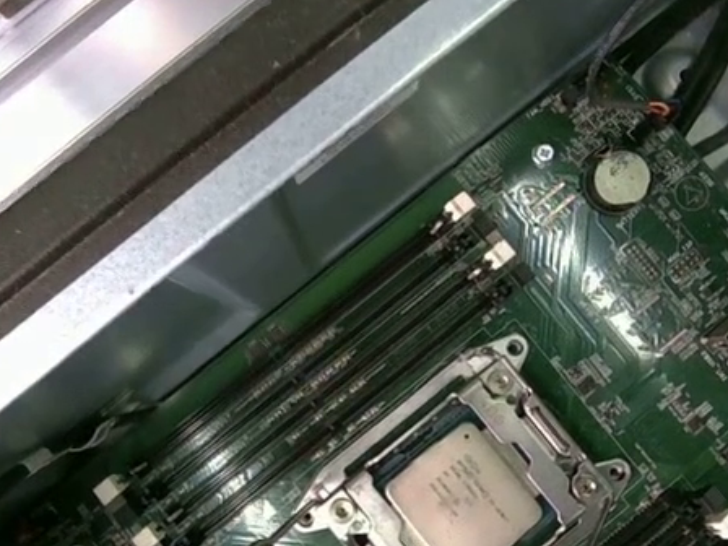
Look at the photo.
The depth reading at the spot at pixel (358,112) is 81 mm.
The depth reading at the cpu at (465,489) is 210 mm.
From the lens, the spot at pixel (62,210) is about 76 mm away.
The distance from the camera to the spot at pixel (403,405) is 221 mm.
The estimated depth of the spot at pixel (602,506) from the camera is 215 mm.
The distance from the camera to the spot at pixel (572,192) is 234 mm.
